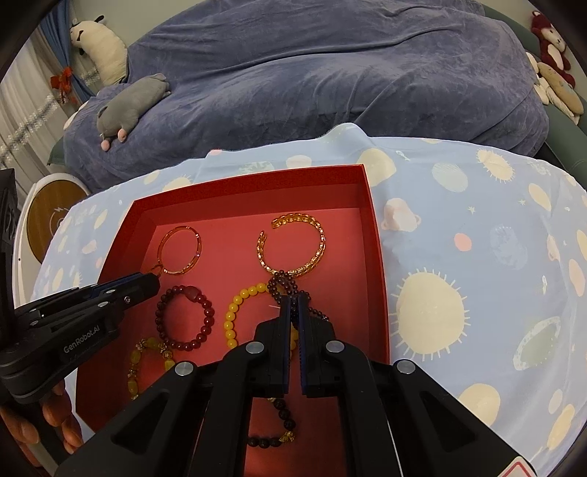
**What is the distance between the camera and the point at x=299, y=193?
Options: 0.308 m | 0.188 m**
0.188 m

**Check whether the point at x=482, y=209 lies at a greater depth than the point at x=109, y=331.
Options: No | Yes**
Yes

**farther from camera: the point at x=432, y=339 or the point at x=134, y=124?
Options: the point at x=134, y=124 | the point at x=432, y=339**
the point at x=134, y=124

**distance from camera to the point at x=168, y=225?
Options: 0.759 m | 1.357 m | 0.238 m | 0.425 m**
0.238 m

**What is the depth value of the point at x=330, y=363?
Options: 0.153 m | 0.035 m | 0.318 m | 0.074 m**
0.074 m

